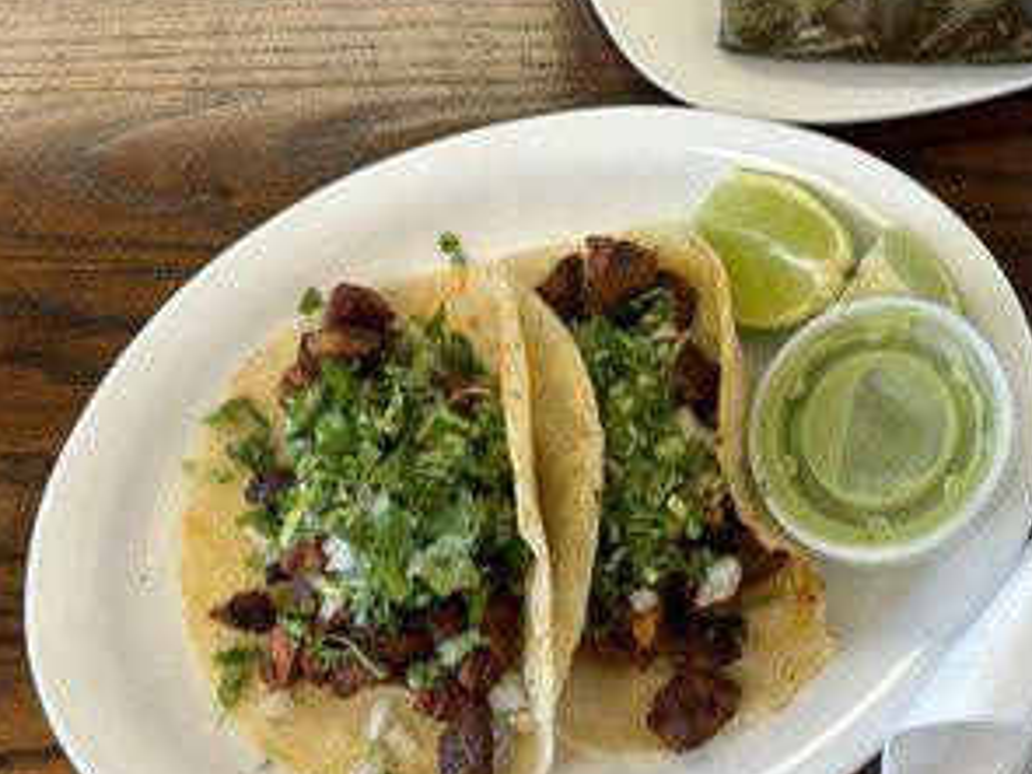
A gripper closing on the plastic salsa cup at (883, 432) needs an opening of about 67 mm.
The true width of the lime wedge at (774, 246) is 31 mm.
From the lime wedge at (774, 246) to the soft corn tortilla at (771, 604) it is 92 mm.
